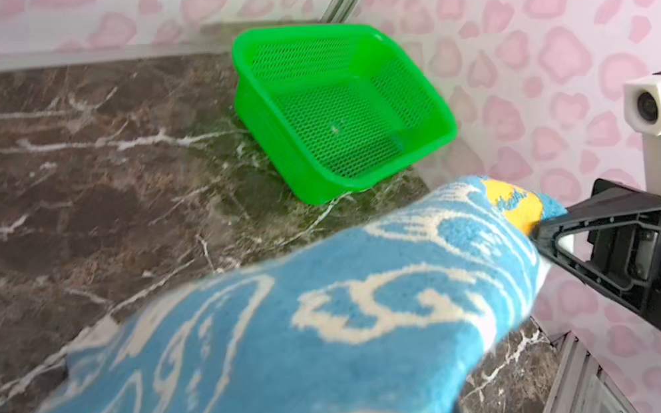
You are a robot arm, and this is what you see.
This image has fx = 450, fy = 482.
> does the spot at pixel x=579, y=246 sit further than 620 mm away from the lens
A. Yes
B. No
B. No
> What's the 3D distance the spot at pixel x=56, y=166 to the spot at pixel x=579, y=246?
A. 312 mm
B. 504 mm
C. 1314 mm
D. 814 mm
B. 504 mm
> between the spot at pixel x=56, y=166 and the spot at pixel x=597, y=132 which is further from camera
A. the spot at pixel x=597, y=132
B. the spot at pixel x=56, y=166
A. the spot at pixel x=597, y=132
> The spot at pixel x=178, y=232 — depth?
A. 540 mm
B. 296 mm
A. 540 mm
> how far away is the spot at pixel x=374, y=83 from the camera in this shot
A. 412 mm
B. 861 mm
B. 861 mm
